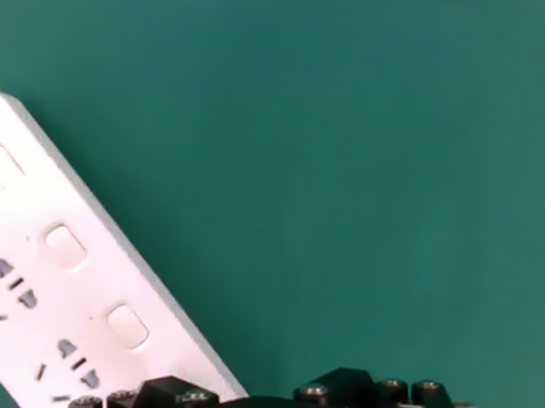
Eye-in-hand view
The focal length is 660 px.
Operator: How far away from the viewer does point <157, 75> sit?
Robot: 306mm.
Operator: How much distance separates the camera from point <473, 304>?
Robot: 307mm.
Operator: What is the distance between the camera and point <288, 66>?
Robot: 308mm.
